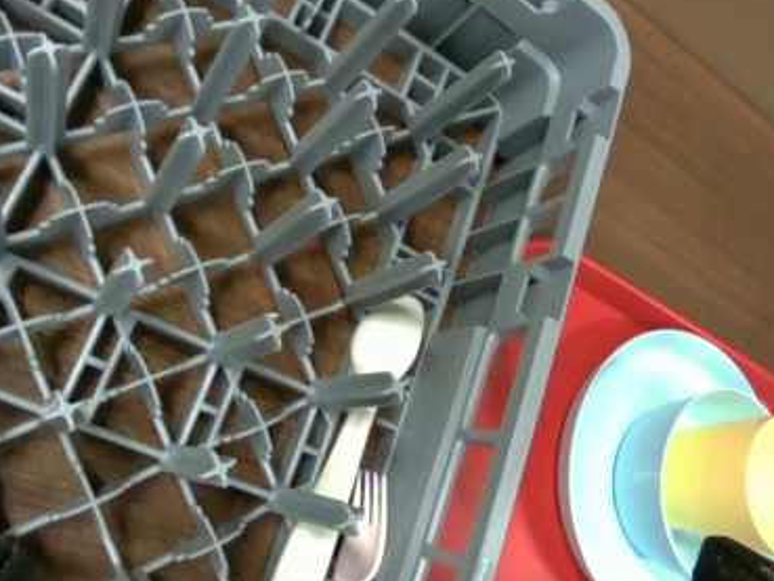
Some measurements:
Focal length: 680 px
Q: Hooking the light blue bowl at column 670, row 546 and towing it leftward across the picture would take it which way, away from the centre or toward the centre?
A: toward the centre
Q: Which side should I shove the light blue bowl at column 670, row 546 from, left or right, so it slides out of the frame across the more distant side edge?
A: right
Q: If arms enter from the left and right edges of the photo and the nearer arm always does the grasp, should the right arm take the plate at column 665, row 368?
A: yes
